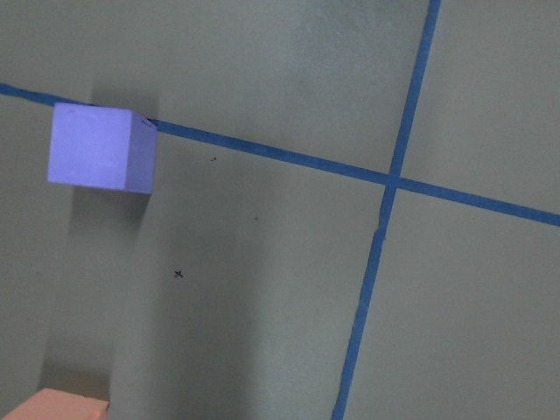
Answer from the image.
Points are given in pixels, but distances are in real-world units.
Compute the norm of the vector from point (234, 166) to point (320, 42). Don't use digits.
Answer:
Five inches.
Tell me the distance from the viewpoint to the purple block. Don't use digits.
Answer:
Twelve inches.
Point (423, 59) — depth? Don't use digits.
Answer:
Fourteen inches.
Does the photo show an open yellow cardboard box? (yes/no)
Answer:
No.
